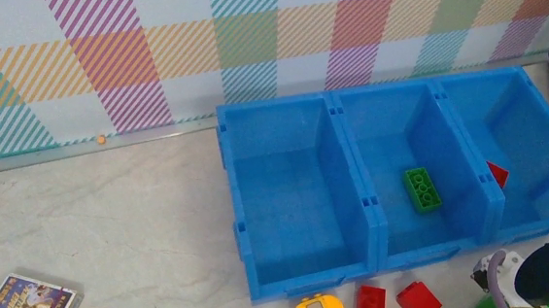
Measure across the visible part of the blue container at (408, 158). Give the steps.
Real size ≈ 24.9 cm
Edges: (395, 83), (427, 264)
Apparent size = √((427 − 395)² + (264 − 83)²) = 184 px
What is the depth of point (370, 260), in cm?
45.0
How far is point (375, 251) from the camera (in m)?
0.444
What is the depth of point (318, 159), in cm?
58.7
